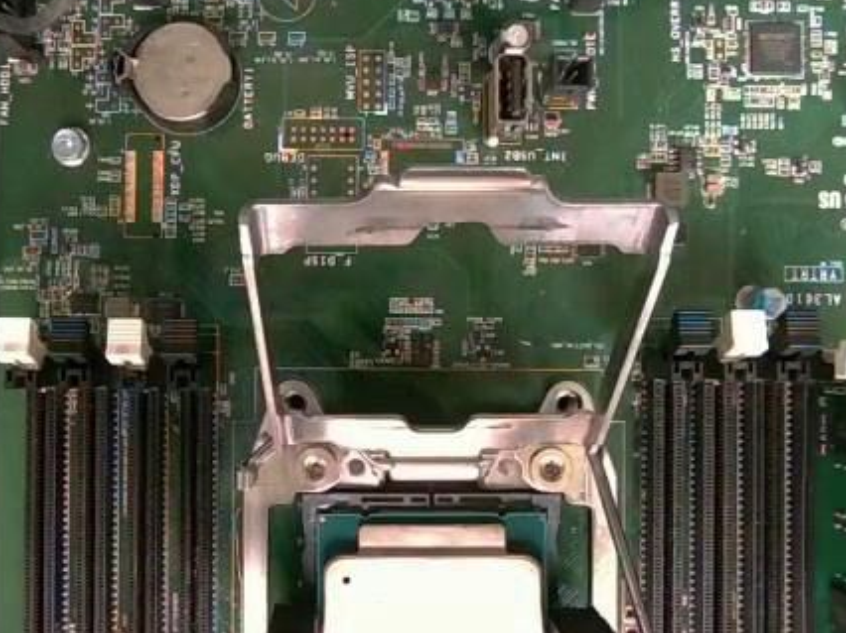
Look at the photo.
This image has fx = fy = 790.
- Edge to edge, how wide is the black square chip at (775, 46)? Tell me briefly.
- The real-world width of the black square chip at (775, 46) is close to 1.1 centimetres.
